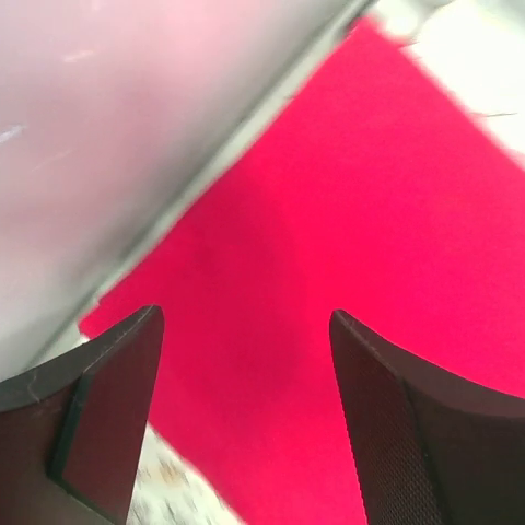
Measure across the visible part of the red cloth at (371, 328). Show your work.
Physical span ≈ 21.2 cm
Opposite edges: (220, 490), (520, 170)
Span in pixels = √((520 − 220)² + (490 − 170)²) = 439 px
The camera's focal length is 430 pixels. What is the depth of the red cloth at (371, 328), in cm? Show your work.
Depth = focal length × physical span / span in pixels = 430 × 21.2 / 439 = 20.8 cm
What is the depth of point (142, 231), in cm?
25.2
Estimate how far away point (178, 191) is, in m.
0.25
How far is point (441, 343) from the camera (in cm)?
20.6
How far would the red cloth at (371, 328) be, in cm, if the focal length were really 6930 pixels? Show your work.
Depth = focal length × physical span / span in pixels = 6930 × 21.2 / 439 = 334.7 cm
